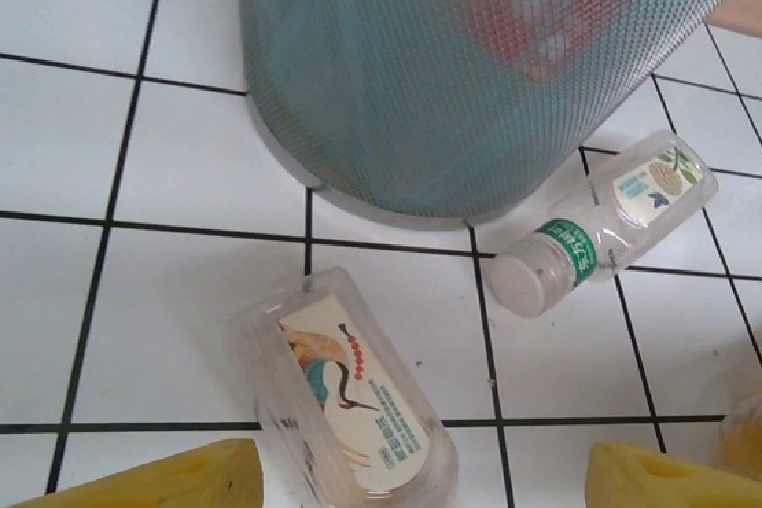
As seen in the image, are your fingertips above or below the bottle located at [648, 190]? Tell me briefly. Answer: The fingertips appear below the bottle located at [648, 190] in the image.
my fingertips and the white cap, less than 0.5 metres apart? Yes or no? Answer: Yes.
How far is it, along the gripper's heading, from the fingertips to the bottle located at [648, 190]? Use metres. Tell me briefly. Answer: The bottle located at [648, 190]: 0.233 metres.
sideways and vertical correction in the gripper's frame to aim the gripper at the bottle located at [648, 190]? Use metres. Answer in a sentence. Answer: It's 0.132 metres right and 0.026 metres down in the gripper's frame.
